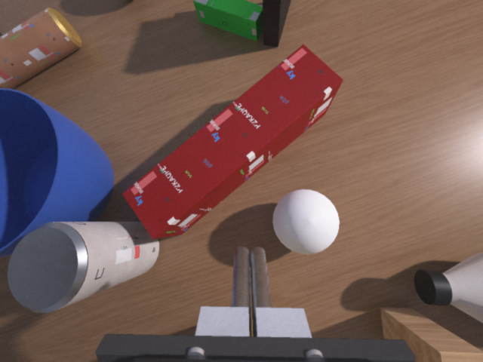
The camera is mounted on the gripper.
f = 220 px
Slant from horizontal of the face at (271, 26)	90°
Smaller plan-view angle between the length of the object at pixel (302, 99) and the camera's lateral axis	40°
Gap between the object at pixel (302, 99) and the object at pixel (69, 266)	2.4 centimeters
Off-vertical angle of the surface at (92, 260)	0°
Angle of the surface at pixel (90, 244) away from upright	0°
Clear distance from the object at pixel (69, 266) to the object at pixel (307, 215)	14.3 centimeters
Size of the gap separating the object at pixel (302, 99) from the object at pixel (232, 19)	8.9 centimeters
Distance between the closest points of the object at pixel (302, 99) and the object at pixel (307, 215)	4.7 centimeters
